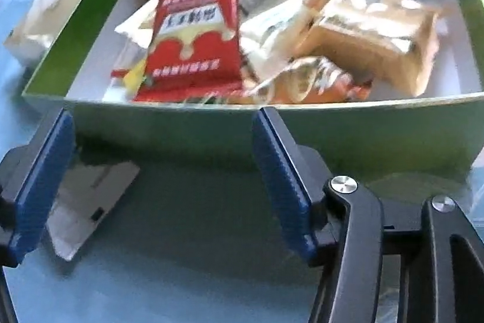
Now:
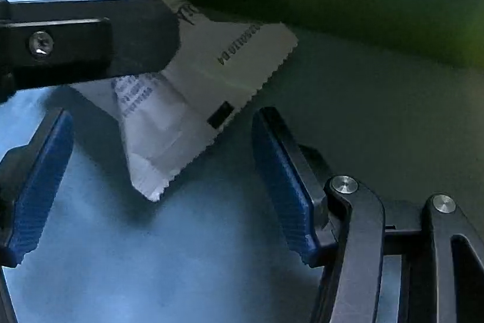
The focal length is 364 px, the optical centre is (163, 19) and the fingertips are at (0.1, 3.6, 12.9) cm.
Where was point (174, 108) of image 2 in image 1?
[71, 213]
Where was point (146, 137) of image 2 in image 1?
[59, 228]
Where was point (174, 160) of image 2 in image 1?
[77, 239]
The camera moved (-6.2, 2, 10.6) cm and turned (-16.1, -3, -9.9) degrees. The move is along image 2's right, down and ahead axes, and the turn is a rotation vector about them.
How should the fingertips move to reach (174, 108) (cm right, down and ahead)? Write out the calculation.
Same point in image 1: (71, 213)
Lens distortion: too large to triangulate
Estimated depth ≈ 11.4 cm
Right of the camera = (x - centre x) × depth / focal length = (174 - 163) × 11.4 / 364 = 0.3 cm
Down from the camera = (y - centre y) × depth / focal length = (108 - 19) × 11.4 / 364 = 2.8 cm
Offset = (right, down, depth) - fingertips = (0.3, 2.8, 11.4) - (0.1, 3.6, 12.9) = (0.2, -0.8, -1.5) cm
Would the fingertips close on that exact spot? maybe
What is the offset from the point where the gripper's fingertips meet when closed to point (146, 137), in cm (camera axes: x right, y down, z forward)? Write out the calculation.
Same point in image 1: (59, 228)
Lens distortion: too large to triangulate
Estimated depth ≈ 11.0 cm
Right of the camera = (x - centre x) × depth / focal length = (146 - 163) × 11.0 / 364 = -0.5 cm
Down from the camera = (y - centre y) × depth / focal length = (137 - 19) × 11.0 / 364 = 3.6 cm
Offset = (right, down, depth) - fingertips = (-0.5, 3.6, 11.0) - (0.1, 3.6, 12.9) = (-0.6, 0.0, -1.9) cm
Would the fingertips close on that exact spot? yes
